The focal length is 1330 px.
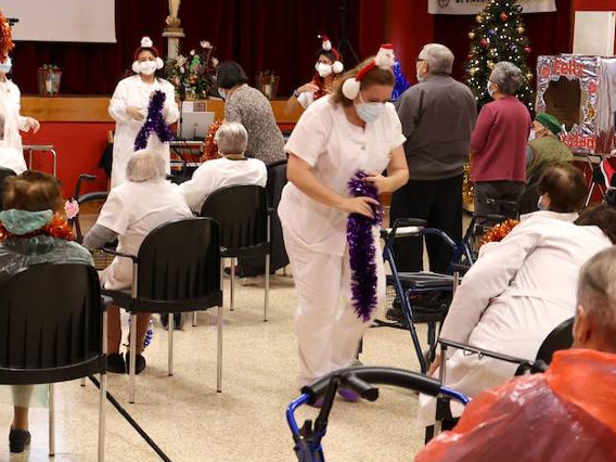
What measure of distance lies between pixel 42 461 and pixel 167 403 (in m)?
0.92

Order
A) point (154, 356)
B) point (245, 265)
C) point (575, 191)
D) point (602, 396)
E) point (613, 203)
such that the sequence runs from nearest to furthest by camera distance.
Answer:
point (602, 396), point (575, 191), point (154, 356), point (245, 265), point (613, 203)

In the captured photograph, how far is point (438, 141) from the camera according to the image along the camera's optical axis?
7.16m

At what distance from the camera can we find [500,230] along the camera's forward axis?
471 cm

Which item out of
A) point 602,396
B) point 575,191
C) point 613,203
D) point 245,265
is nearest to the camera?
point 602,396

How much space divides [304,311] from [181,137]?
199 inches

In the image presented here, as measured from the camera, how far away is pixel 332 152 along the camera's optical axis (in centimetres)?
527

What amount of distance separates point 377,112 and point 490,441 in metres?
3.08

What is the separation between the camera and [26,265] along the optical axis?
14.2ft

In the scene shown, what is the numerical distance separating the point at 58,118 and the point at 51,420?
7.00 metres

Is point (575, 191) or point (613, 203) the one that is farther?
point (613, 203)

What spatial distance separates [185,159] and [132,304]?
17.4 ft

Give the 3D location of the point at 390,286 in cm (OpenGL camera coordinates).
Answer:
(40, -27, -658)

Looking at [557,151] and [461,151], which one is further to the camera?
[557,151]

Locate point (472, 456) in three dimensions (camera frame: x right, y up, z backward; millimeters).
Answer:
(285, -392, -2356)

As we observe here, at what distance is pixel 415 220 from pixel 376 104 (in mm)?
1349

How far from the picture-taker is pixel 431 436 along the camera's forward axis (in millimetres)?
4155

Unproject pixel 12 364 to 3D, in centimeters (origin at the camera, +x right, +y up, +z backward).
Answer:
(-94, -43, -419)

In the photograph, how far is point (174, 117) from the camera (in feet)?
29.9

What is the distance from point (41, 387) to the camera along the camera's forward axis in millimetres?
4900

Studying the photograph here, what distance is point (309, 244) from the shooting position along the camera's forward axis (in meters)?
5.34

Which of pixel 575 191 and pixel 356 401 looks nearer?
pixel 575 191

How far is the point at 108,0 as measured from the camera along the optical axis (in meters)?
12.2
